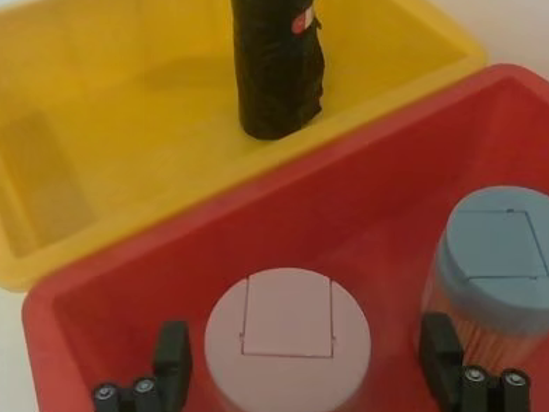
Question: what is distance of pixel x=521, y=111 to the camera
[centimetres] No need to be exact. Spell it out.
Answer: Twenty-eight centimetres.

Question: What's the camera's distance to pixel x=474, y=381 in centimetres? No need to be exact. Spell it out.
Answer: Fourteen centimetres.

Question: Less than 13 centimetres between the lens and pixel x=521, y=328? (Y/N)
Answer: N.

